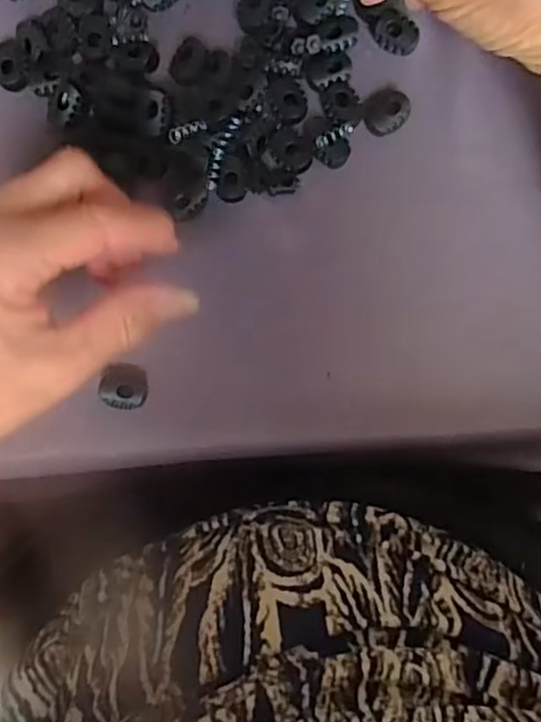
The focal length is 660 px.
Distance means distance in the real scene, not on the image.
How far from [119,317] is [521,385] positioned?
192mm

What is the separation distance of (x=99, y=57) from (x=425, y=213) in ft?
0.590

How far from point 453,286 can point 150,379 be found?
153mm

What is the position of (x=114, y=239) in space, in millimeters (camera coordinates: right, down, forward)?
(-56, -43, 231)

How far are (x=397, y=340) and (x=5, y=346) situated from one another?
0.592 ft

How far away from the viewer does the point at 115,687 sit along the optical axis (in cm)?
29.8

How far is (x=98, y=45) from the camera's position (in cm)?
31.8

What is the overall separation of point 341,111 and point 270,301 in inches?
3.91

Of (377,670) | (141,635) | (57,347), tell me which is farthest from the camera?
(141,635)

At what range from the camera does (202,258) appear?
1.045 ft

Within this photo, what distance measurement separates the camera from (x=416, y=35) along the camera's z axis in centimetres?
31.5

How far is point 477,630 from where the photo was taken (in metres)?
0.300

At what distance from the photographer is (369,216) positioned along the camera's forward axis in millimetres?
319

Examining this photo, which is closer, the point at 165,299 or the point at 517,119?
the point at 165,299

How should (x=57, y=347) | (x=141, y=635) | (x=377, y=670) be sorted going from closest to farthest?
(x=57, y=347) < (x=377, y=670) < (x=141, y=635)

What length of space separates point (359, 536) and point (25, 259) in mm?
194

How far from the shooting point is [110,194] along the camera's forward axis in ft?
0.805

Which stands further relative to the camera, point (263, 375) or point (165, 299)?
point (263, 375)

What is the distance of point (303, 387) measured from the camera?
1.050 ft

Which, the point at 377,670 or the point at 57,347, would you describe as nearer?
the point at 57,347

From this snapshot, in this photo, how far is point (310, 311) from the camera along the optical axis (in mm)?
320

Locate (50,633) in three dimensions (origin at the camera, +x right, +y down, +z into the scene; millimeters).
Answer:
(-114, 140, 345)

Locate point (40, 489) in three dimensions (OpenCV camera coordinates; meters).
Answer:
(-0.129, 0.071, 0.370)
